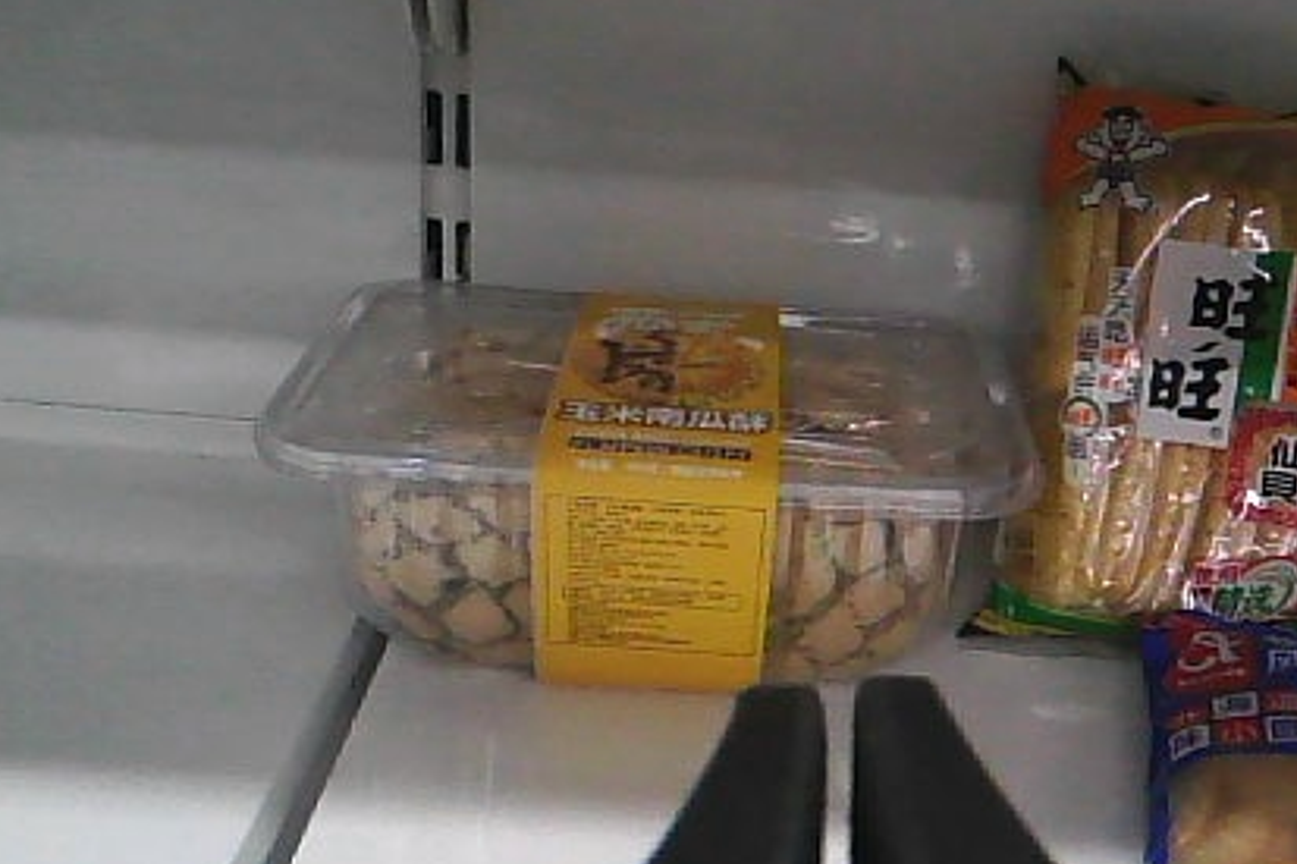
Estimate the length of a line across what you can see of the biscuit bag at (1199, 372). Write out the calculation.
True size ≈ 17.7 cm
Edges: (1166, 606), (1237, 109)
Size in pixels = √((1237 - 1166)² + (606 - 109)²) = 502 px
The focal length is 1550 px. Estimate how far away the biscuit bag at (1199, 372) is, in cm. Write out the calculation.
Distance = focal length · true size / size in pixels = 1550 · 17.7 / 502 = 54.7 cm
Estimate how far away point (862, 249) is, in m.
0.59
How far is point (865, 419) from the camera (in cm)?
50.6
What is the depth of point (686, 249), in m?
0.59
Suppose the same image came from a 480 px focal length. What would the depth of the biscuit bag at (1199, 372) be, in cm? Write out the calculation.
Distance = focal length · true size / size in pixels = 480 · 17.7 / 502 = 16.9 cm
